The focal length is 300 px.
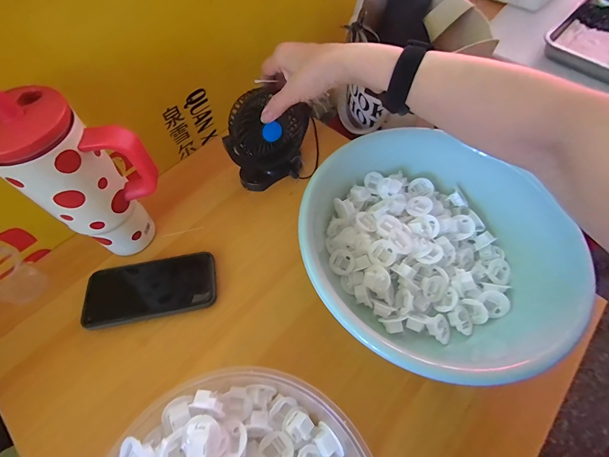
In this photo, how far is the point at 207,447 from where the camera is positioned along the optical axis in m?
0.245

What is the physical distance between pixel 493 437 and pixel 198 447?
0.982 ft

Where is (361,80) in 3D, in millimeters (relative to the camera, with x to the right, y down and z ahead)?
(60, -157, 320)

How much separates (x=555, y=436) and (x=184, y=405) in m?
0.971

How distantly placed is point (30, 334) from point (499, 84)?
61.7cm

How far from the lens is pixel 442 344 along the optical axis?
14.37 inches

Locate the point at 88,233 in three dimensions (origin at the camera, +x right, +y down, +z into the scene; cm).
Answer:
(-25.4, 0.5, 34.0)

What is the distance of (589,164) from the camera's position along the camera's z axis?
0.235m

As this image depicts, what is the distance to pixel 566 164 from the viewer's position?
0.248m

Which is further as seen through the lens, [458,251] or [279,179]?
[279,179]

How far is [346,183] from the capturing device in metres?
0.425

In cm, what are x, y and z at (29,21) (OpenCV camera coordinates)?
(-40.3, -30.4, 40.9)

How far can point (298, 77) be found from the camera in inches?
13.45

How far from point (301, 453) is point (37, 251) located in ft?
1.413

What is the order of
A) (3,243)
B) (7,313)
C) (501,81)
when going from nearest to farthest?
(501,81) → (3,243) → (7,313)

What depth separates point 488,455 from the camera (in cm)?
32.7

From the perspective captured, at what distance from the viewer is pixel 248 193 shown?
0.476 metres

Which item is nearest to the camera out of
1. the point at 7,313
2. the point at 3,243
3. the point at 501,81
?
the point at 501,81

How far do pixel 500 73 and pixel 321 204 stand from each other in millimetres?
214

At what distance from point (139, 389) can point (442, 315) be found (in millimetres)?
366

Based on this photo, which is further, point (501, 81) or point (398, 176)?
point (398, 176)

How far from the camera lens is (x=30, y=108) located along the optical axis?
0.250 meters

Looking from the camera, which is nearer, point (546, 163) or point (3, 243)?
point (546, 163)
